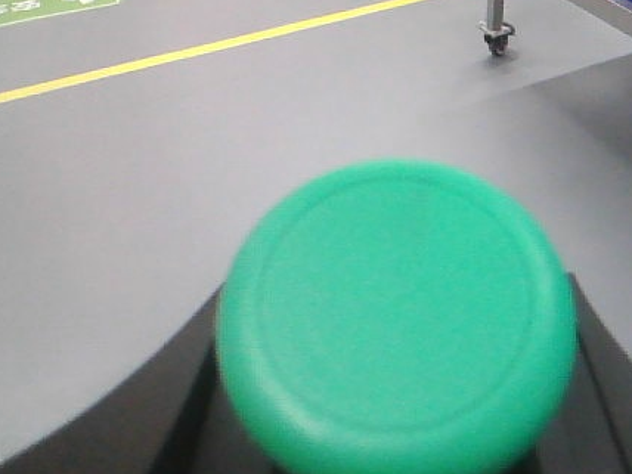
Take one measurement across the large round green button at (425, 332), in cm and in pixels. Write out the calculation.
Real size ≈ 4.0 cm
Opposite edges: (217, 332), (573, 332)
Apparent size = 573 - 217 = 356 px
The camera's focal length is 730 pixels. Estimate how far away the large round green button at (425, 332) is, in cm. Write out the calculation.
Distance = focal length × real size / apparent size = 730 × 4.0 / 356 = 8.2 cm
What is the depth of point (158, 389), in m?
0.09
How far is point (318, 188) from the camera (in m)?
0.09
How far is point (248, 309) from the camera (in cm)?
8.2
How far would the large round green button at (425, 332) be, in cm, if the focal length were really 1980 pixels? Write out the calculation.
Distance = focal length × real size / apparent size = 1980 × 4.0 / 356 = 22.2 cm
